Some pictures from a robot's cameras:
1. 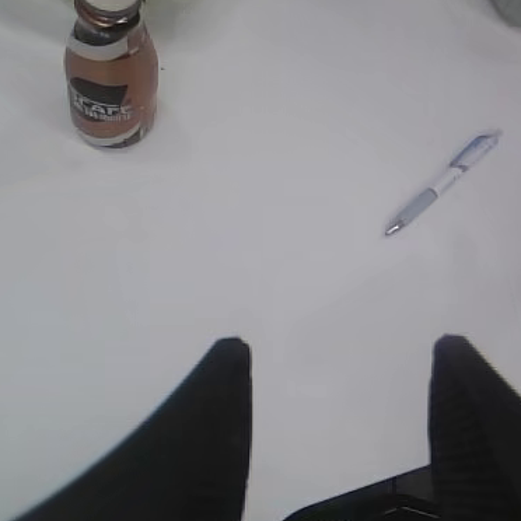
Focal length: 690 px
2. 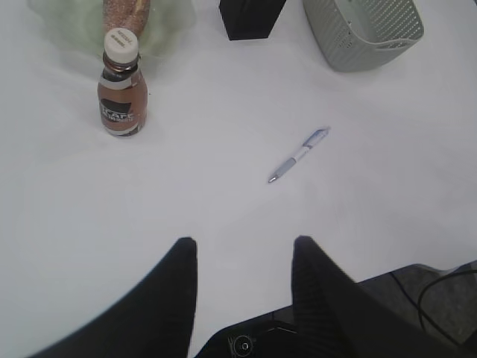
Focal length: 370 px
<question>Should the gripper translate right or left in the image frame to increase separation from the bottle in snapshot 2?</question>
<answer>Right</answer>
